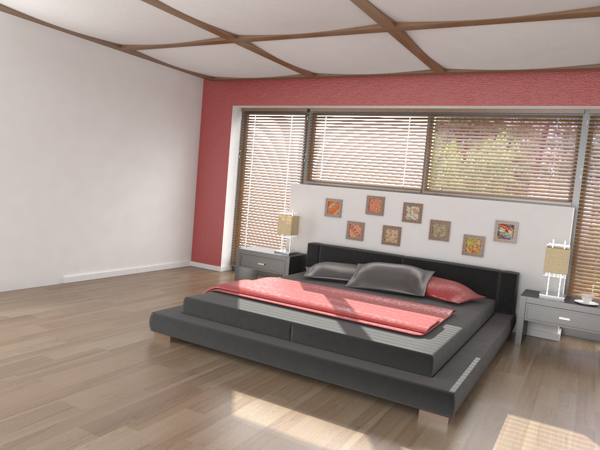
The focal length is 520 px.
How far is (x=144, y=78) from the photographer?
5861mm

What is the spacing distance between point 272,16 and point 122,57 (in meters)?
2.68

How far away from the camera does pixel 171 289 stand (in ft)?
17.6

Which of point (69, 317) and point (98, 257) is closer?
point (69, 317)

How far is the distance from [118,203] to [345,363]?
12.1 ft

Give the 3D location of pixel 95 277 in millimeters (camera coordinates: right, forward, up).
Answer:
(-2190, 5558, -561)

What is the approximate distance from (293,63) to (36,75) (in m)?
2.38

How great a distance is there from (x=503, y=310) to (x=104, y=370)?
3412mm

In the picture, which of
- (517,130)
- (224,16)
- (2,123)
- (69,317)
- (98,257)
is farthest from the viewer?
(98,257)

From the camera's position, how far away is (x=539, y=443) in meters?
2.62

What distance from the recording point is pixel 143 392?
2830 mm

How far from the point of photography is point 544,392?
3.34 m

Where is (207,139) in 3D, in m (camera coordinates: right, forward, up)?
(-1.19, 6.70, 1.11)

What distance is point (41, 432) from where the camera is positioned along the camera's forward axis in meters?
2.31

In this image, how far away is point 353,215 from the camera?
562cm

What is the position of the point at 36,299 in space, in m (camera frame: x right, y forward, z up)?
(-2.31, 4.56, -0.65)

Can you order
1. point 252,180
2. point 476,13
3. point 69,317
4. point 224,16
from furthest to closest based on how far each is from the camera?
point 252,180
point 69,317
point 224,16
point 476,13

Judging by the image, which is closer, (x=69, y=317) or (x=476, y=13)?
(x=476, y=13)

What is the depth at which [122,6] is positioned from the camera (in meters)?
3.72

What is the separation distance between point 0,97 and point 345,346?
3.66m

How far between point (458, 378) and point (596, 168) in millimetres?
2883

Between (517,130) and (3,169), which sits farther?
(517,130)

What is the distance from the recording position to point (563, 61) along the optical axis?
4.14 meters
